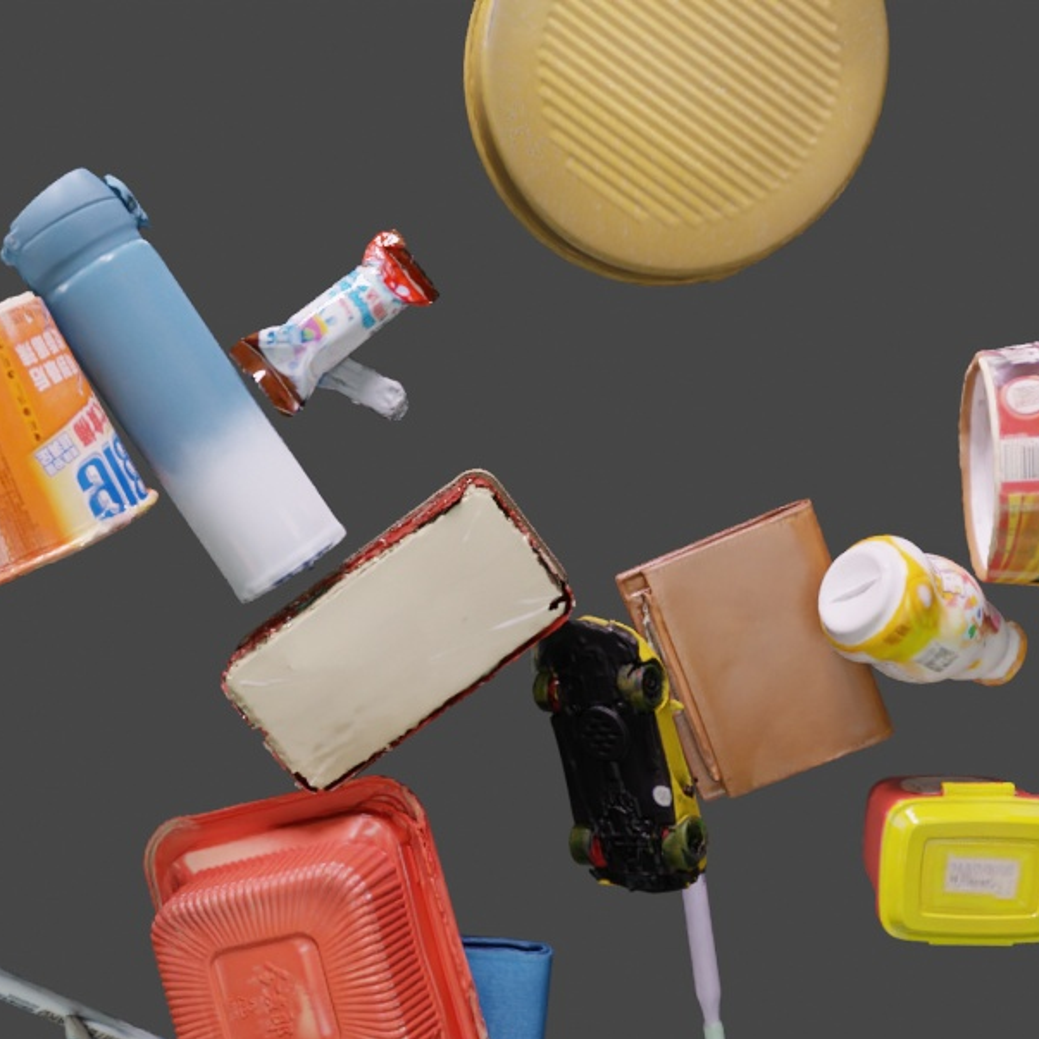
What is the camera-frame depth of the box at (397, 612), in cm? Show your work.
Edges: (260, 736), (535, 532)
Physical size across the line of sight: about 17.1 cm
Size in pixels = sqrt((535 - 260)^2 + (736 - 532)^2) = 342 px
Focal length: about 1580 px
Distance from the camera = focal length * physical size / size in pixels = 1580 * 17.1 / 342 = 79.0 cm
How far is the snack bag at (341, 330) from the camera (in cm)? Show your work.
Edges: (274, 407), (433, 284)
Physical size across the line of sight: about 9.9 cm
Size in pixels = sqrt((433 - 274)^2 + (407 - 284)^2) = 201 px
Distance from the camera = focal length * physical size / size in pixels = 1580 * 9.9 / 201 = 77.8 cm
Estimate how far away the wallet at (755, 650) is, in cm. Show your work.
Edges: (711, 535), (801, 772)
Physical size across the line of sight: about 12.9 cm
Size in pixels = sqrt((801 - 711)^2 + (772 - 535)^2) = 254 px
Distance from the camera = focal length * physical size / size in pixels = 1580 * 12.9 / 254 = 80.2 cm
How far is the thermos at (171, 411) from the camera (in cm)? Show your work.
Edges: (46, 187), (305, 569)
Physical size across the line of sight: about 22.7 cm
Size in pixels = sqrt((305 - 46)^2 + (569 - 187)^2) = 462 px
Distance from the camera = focal length * physical size / size in pixels = 1580 * 22.7 / 462 = 77.6 cm
